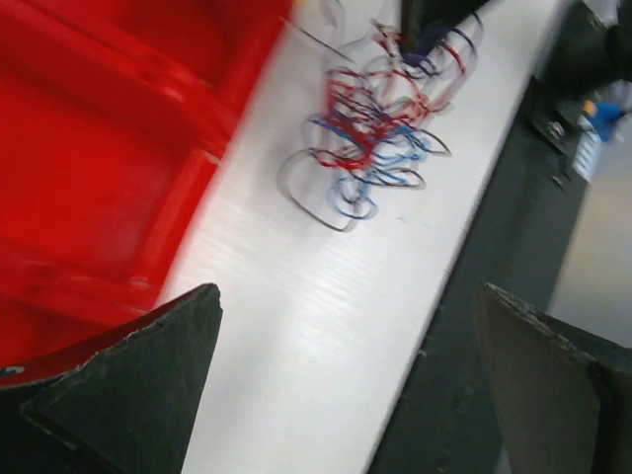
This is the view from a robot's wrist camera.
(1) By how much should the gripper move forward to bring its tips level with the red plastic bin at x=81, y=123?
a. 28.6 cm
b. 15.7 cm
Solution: b
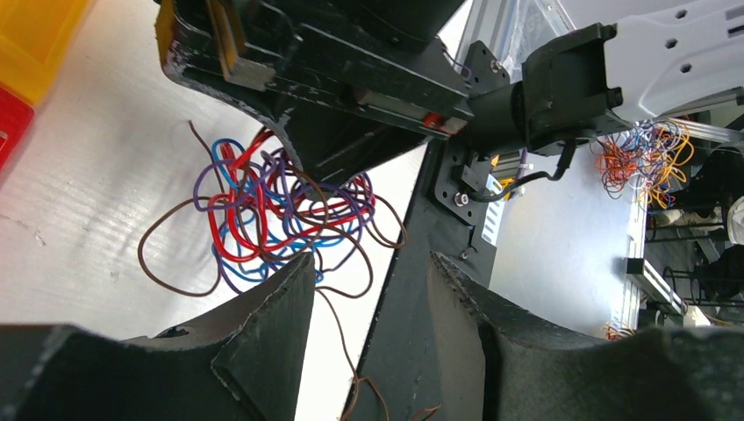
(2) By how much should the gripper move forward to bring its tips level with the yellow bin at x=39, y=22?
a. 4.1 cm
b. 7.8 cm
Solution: b
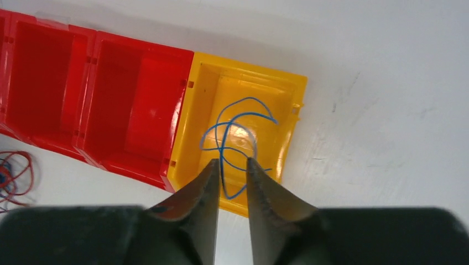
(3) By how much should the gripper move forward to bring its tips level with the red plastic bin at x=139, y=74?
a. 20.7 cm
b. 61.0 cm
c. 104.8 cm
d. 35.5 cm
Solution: a
